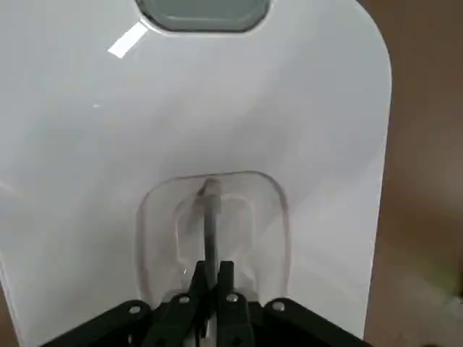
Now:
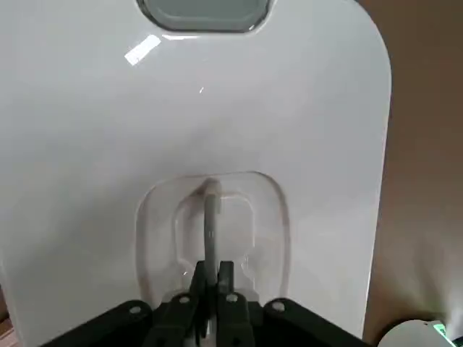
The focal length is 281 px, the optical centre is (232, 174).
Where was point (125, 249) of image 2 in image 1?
[210, 159]
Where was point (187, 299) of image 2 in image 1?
on the gripper
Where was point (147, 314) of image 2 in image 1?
on the gripper
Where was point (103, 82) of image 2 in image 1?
out of view
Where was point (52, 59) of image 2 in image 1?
out of view
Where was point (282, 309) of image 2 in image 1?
on the gripper
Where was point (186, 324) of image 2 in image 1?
on the gripper
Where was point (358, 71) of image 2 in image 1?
out of view
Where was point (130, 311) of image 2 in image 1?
on the gripper
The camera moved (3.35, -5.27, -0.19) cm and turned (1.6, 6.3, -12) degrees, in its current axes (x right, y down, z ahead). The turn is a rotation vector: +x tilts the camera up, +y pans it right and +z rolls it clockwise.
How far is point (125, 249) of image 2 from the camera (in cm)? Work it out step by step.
Same point in image 1: (210, 159)
Lens distortion: small
Corrected for the turn = (210, 159) rotated by (-1.6, -6.3, 12) degrees = (182, 159)
Parallax in y = 159 - 249 = -90 px
Pixels from centre = 159 - 174 = -15 px
Depth = (focal length * move down - pixels from centre * move ahead) / parallax = (281 * (-5.27) - (-15) * (-0.19)) / (-90) = (-1480.87 - 2.85) / (-90) = -1483.72 / (-90) = 16.5 cm
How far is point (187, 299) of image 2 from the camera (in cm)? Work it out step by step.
Same point in image 1: it moves with the camera, so can't triangulate
Depth: about 10.9 cm
